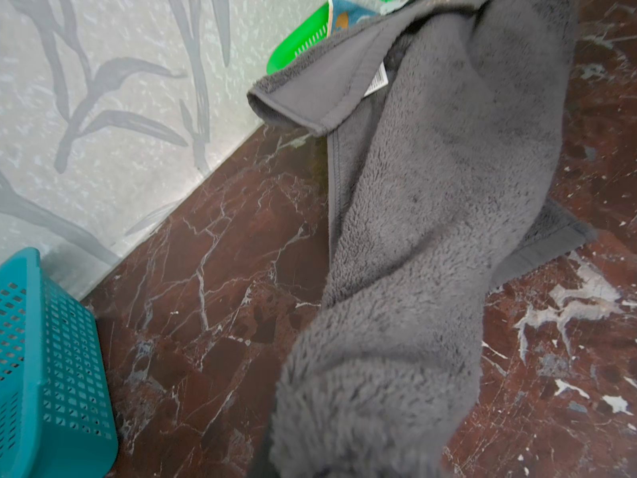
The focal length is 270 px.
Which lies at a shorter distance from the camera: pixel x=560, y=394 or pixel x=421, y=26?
pixel x=560, y=394

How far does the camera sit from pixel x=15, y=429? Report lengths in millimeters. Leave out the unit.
290

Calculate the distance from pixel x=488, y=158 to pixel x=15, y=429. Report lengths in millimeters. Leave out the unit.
546

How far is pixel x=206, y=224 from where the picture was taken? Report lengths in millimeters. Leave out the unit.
376

